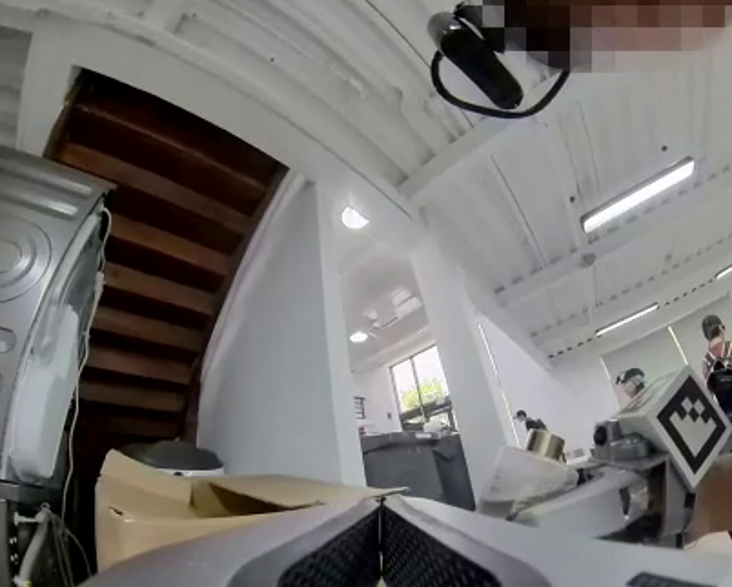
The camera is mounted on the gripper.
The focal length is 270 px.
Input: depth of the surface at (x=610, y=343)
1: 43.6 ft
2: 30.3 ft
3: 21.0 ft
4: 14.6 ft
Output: 4: 14.6 ft
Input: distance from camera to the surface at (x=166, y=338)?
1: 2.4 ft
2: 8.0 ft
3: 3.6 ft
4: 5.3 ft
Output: 4: 5.3 ft
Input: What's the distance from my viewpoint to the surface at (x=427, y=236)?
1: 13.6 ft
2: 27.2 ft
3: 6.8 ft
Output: 3: 6.8 ft
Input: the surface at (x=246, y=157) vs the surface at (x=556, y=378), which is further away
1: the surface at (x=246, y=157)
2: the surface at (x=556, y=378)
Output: 2: the surface at (x=556, y=378)
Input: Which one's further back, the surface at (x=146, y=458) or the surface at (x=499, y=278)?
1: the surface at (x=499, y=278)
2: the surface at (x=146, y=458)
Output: 1: the surface at (x=499, y=278)
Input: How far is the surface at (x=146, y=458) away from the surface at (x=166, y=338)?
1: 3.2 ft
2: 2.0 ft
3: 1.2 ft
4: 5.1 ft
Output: 1: 3.2 ft
